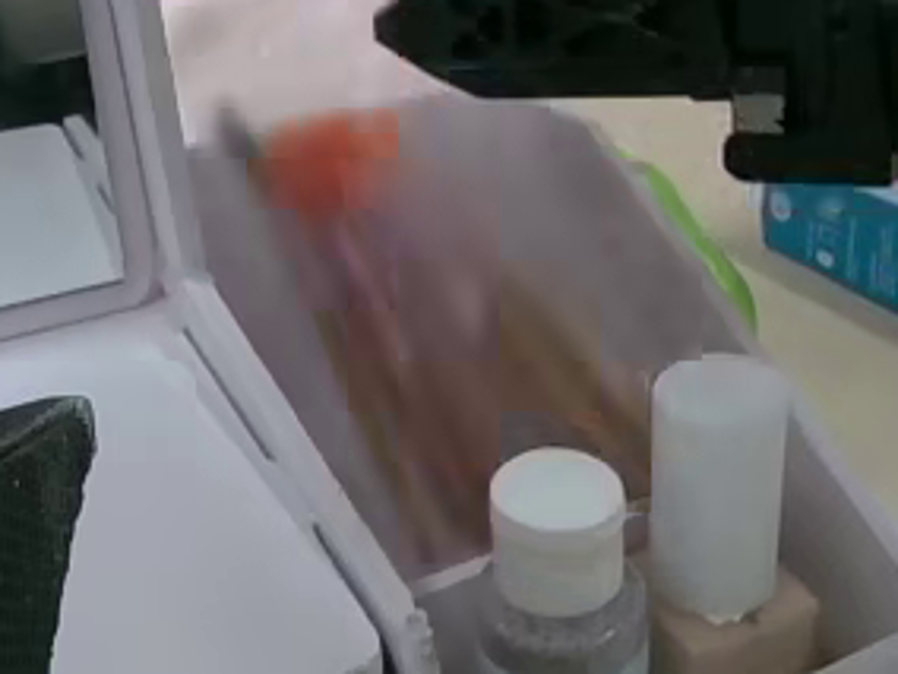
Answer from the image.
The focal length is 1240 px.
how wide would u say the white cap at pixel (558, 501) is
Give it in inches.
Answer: approximately 0.8 in
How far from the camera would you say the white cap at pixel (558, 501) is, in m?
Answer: approximately 0.213 m
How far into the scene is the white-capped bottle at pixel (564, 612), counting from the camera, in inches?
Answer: approximately 8.4 in
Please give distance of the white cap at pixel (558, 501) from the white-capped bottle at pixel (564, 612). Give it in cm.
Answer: approximately 1.9 cm
